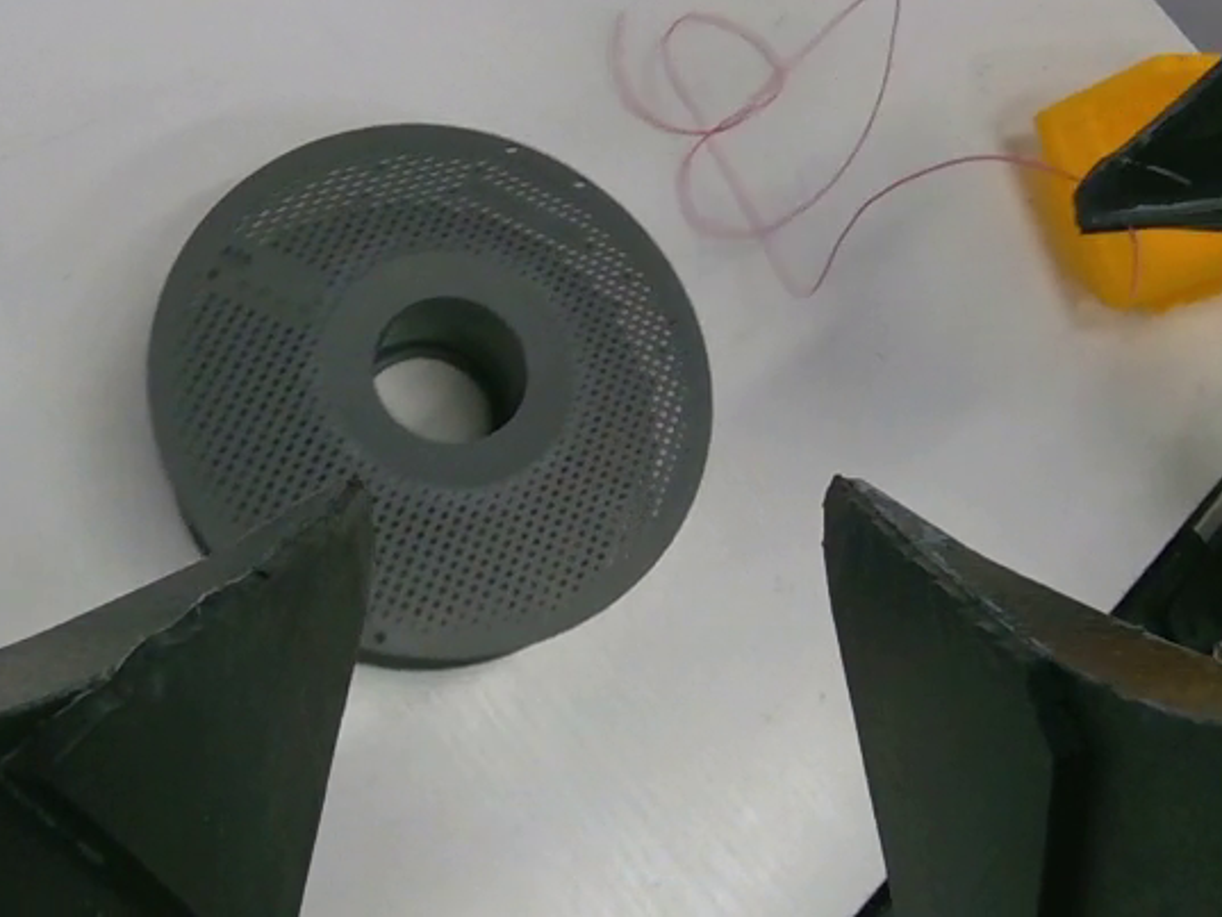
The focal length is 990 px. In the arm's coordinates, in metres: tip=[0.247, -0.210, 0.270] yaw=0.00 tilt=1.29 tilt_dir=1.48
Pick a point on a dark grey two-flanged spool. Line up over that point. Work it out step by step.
Dark grey two-flanged spool: pixel (428, 221)
Where the gripper would land: (429, 659)
Error right in the image ≈ -0.013 m
Error up in the image ≈ 0.156 m
Image right, in the arm's axes = (cos(yaw), sin(yaw)) = (cos(0.00), sin(0.00)) = (1.000, 0.000)
Image up, in the arm's axes = (-sin(yaw), cos(yaw)) = (0.000, 1.000)
Move = error right · image right + error up · image up = -0.013 · (1.000, 0.000) + 0.156 · (0.000, 1.000) = (-0.013, 0.156) m
New position = tip + move = (0.247, -0.210) + (-0.013, 0.156) = (0.234, -0.054) m
Length of the move = √((-0.013)² + 0.156²) = 0.157 m
Lined up before moving (within 0.02 m)? 0.157 ≥ 0.02, so no
